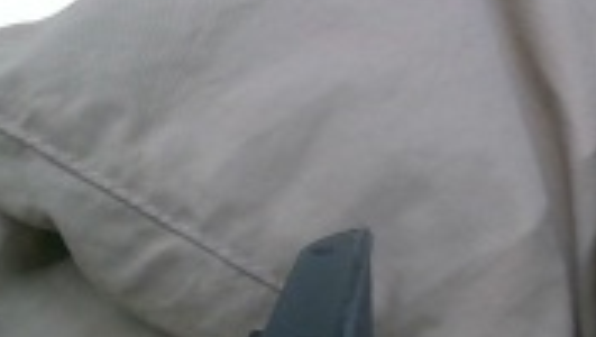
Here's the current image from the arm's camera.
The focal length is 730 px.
lens-to-spot at pixel x=58, y=264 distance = 0.128 m
the spot at pixel x=149, y=197 z distance from camera = 0.108 m
the spot at pixel x=580, y=190 camera distance = 0.121 m
the spot at pixel x=102, y=271 camera depth = 0.111 m
